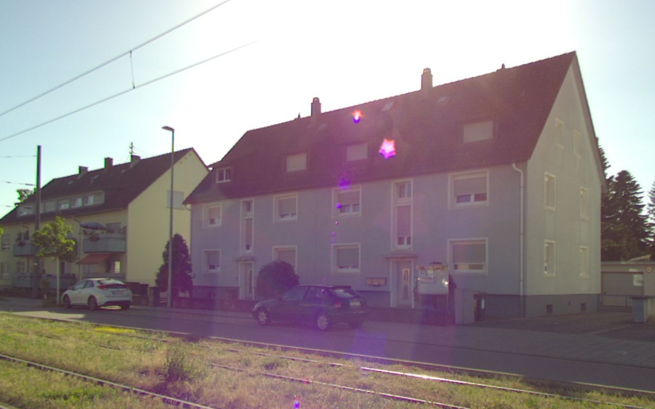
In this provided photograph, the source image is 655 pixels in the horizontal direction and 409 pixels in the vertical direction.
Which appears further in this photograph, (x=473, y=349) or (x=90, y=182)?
(x=90, y=182)

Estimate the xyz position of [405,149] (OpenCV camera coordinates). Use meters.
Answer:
(3.72, -2.55, 28.13)

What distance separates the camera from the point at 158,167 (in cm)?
4756

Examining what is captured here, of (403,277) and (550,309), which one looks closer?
(550,309)

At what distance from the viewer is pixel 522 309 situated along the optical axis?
73.0 feet

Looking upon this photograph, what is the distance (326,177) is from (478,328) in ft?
46.4

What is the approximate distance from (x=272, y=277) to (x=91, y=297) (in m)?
8.10

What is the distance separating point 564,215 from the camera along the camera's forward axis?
25.9 metres

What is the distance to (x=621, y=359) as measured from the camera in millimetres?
11569

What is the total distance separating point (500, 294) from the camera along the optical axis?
23.0m

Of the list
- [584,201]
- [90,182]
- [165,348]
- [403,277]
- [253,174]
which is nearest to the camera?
[165,348]

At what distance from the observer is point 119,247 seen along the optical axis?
42135 millimetres

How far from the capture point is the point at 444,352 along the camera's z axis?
40.7 feet

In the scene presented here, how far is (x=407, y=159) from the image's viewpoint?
26918 millimetres

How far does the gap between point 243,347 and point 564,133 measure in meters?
20.2

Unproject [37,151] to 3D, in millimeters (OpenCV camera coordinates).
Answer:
(-19328, -3383, 38573)

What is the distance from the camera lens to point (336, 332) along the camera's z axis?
659 inches

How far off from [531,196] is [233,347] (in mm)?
15667

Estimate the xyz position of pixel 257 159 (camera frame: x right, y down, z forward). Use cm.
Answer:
(-445, -278, 3699)

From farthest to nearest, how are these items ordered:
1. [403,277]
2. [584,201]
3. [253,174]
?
[253,174], [584,201], [403,277]

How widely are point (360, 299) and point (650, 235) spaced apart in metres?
77.0

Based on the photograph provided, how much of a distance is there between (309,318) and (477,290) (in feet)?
31.4

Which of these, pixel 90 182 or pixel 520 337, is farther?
pixel 90 182
